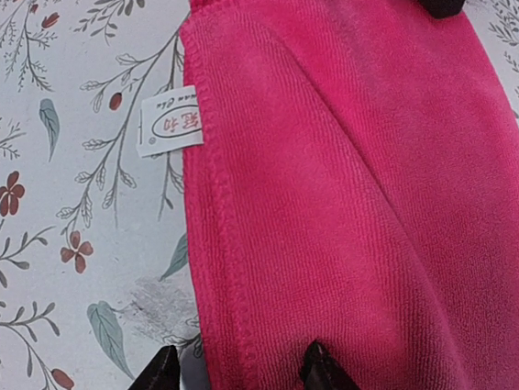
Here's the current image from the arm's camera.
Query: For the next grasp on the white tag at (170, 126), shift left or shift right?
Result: left
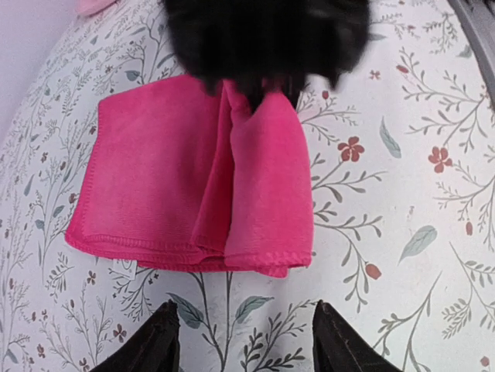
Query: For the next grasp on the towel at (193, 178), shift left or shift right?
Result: left
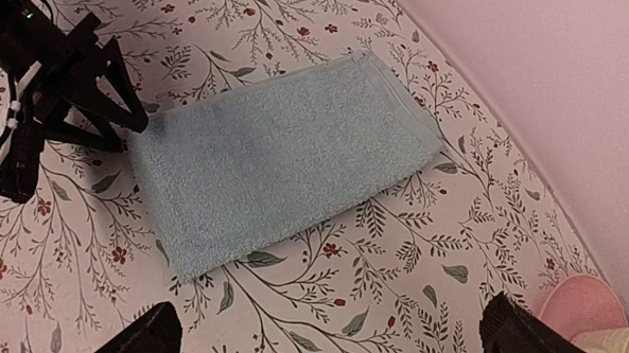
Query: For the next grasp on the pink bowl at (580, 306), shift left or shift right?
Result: right
